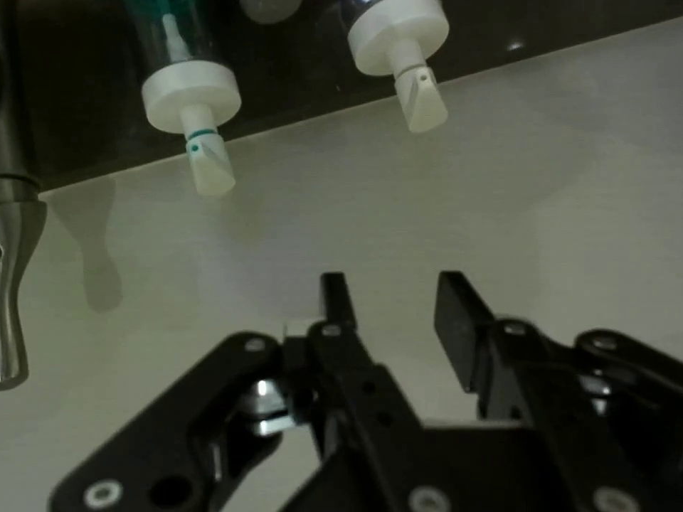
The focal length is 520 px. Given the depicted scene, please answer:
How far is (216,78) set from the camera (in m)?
0.306

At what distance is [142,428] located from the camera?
9.0 centimetres

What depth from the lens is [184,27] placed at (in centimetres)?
31.1

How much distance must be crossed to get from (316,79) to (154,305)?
212mm

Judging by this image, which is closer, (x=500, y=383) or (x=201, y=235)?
(x=500, y=383)

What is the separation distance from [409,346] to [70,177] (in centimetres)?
29.1

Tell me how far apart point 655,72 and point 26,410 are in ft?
1.852

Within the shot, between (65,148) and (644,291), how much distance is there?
0.451 metres

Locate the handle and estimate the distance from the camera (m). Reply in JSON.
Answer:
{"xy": [2, 306], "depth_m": 0.262}

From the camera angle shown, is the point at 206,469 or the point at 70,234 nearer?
the point at 206,469

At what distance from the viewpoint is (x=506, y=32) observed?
1.370 feet

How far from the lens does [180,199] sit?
398 millimetres

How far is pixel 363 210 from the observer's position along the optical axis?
41.1cm

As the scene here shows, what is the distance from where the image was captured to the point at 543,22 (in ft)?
1.383

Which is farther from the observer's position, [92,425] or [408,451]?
[92,425]

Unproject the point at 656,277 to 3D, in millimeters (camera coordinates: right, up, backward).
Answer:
(244, -17, -427)

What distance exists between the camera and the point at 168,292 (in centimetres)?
40.0

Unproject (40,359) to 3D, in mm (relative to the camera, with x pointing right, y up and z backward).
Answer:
(-236, -82, -394)
